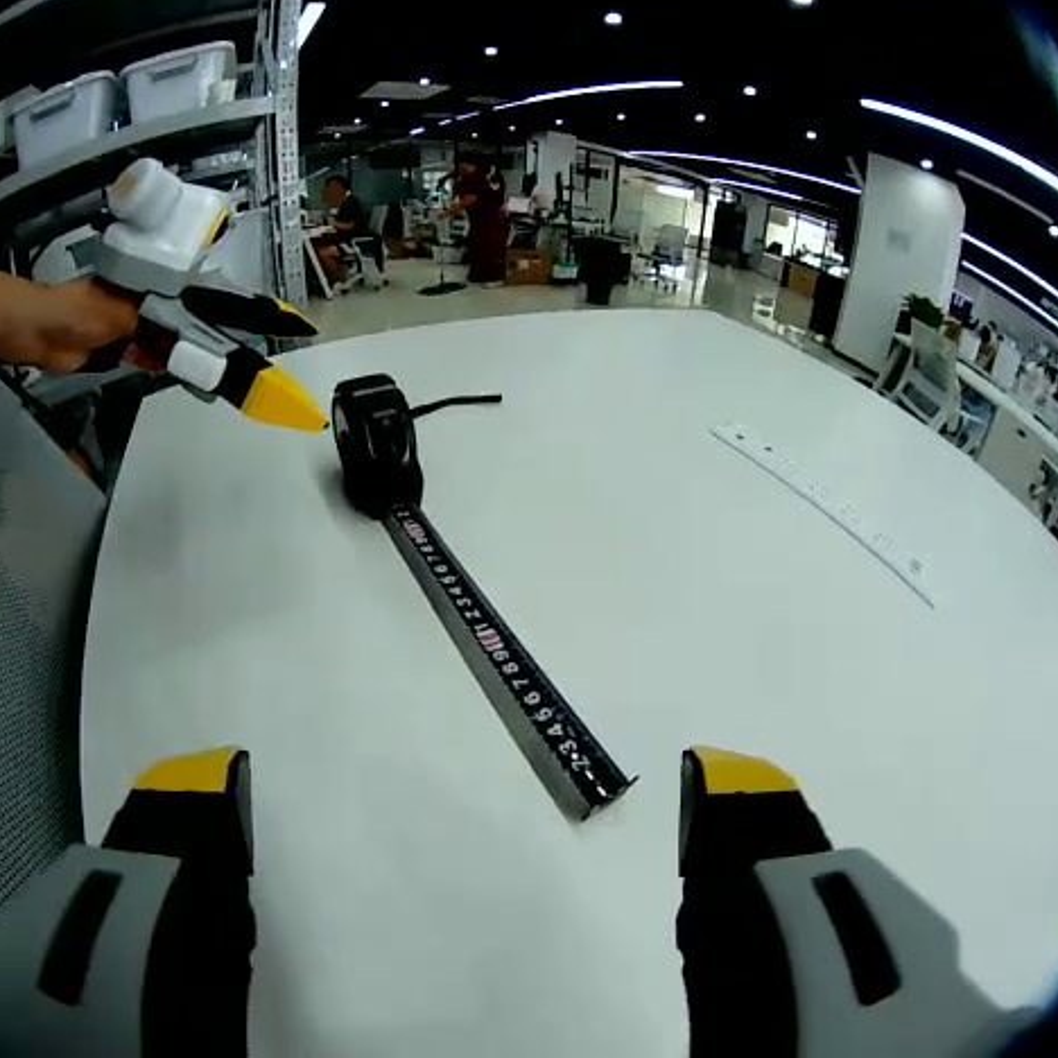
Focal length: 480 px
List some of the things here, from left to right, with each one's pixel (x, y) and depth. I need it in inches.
1. white office chair: [360, 258]; 148.9 in
2. black tape measure: [374, 432]; 11.6 in
3. cardboard box: [523, 265]; 165.6 in
4. white office chair: [672, 240]; 182.7 in
5. white ruler: [828, 503]; 13.9 in

